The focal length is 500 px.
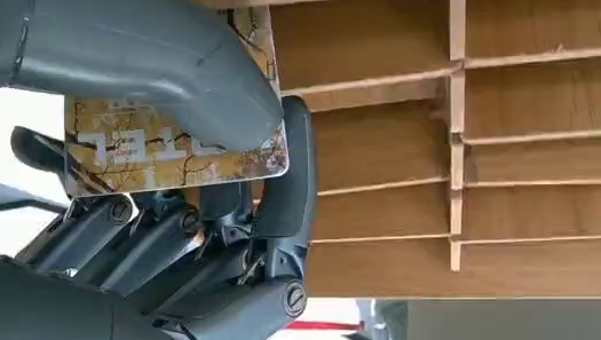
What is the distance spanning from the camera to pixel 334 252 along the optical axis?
0.246 meters

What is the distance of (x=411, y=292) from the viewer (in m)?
0.229

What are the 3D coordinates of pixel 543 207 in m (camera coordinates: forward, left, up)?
(0.193, -0.092, -0.015)

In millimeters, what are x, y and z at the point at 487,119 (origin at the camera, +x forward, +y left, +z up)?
(159, -58, 16)

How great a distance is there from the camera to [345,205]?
0.712ft

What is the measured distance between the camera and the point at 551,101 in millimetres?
156

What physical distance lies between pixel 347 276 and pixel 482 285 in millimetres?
61

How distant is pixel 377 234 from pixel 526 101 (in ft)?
0.264

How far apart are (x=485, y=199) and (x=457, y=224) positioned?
1.7 centimetres

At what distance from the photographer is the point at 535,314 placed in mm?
312

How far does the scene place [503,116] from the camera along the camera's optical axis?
0.158 meters

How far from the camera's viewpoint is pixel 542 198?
0.194 m

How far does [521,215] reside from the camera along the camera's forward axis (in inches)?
7.67

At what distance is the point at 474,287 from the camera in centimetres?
21.9

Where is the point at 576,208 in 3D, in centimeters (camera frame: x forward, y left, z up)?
(18.9, -10.2, -1.5)

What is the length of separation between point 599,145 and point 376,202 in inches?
3.25

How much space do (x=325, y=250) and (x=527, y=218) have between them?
3.70 inches
